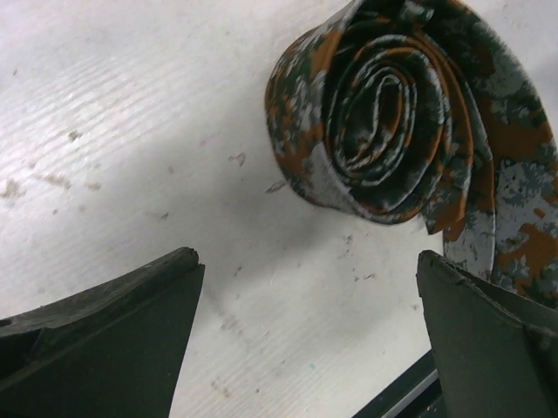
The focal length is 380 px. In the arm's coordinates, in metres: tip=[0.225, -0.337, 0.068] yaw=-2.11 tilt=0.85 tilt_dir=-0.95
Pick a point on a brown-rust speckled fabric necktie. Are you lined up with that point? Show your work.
Brown-rust speckled fabric necktie: at (410, 130)
Spot straight below the gripper: (267, 232)
Offset right in the image ≈ 0.060 m
Offset up in the image ≈ 0.052 m
Image right, in the arm's axes = (cos(yaw), sin(yaw)) = (cos(-2.11), sin(-2.11)) = (-0.513, -0.858)
Image up, in the arm's axes = (-sin(yaw), cos(yaw)) = (0.858, -0.513)
Move = offset right × image right + offset up × image up = 0.060 × (-0.513, -0.858) + 0.052 × (0.858, -0.513) = (0.014, -0.078) m
Goal = tip + move = (0.225, -0.337) + (0.014, -0.078) = (0.239, -0.415) m
Length of the move = √(0.014² + (-0.078)²) = 0.079 m
Lined up (within 0.02 m)? 0.079 ≥ 0.02, so no
